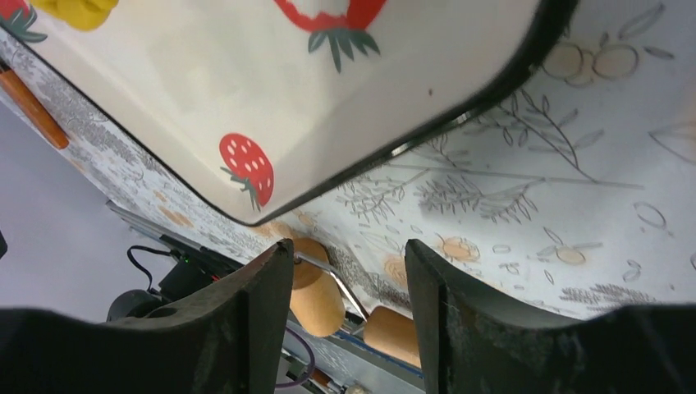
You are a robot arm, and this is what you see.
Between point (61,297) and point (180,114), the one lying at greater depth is point (61,297).
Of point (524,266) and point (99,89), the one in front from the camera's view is point (524,266).
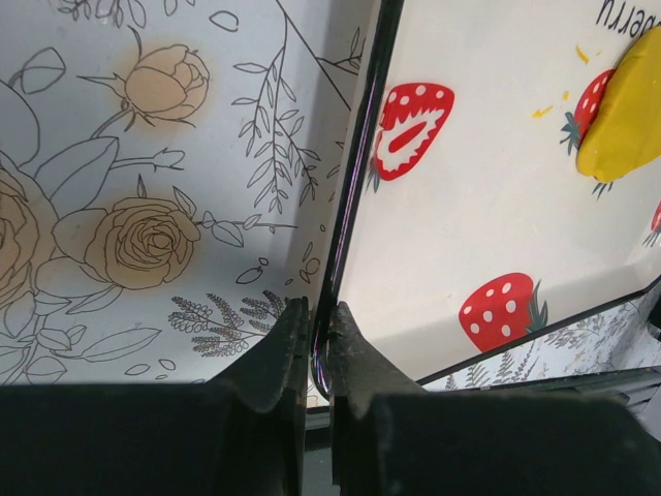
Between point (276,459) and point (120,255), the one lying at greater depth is point (120,255).
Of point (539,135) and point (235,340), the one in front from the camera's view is point (235,340).
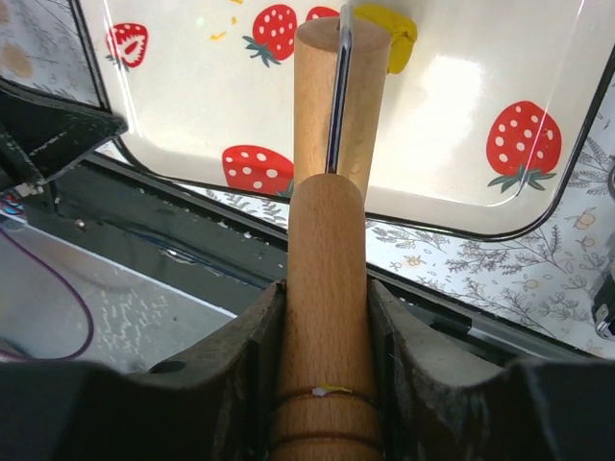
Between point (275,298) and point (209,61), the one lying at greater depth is point (209,61).
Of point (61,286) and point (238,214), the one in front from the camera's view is point (238,214).
